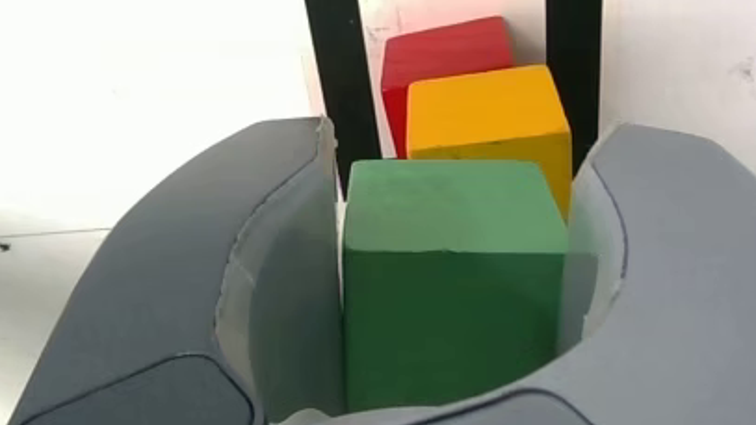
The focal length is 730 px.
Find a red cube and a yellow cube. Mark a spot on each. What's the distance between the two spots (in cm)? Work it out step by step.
Red cube: at (476, 45), depth ≈ 22.8 cm
Yellow cube: at (506, 114), depth ≈ 18.9 cm
Difference in the image plane ≈ 2.6 cm
Depth difference = 22.8 − 18.9 = 3.9 cm
Total distance = √(difference in the image plane² + depth difference²) = √(2.6² + 3.9²) = 4.7 cm
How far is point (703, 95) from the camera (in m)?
0.251
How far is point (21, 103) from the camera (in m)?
0.280
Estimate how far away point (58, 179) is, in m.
0.298
